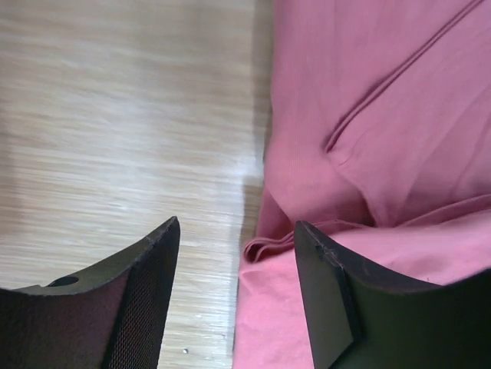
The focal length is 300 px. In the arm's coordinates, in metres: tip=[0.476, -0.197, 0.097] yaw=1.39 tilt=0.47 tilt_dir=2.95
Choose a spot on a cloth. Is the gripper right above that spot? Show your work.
Cloth: at (379, 155)
Spot straight below the gripper: (239, 167)
Error right in the image ~ 0.099 m
Error up in the image ~ 0.011 m
Image right, in the arm's axes = (cos(yaw), sin(yaw)) = (cos(1.39), sin(1.39)) = (0.180, 0.984)
Image up, in the arm's axes = (-sin(yaw), cos(yaw)) = (-0.984, 0.180)
Move = error right * image right + error up * image up = 0.099 * (0.180, 0.984) + 0.011 * (-0.984, 0.180) = (0.007, 0.099) m
Goal = tip + move = (0.476, -0.197) + (0.007, 0.099) = (0.483, -0.098) m
Length of the move = sqrt(0.007**2 + 0.099**2) = 0.099 m
Lined up (within 0.02 m)? 0.099 >= 0.02, so no
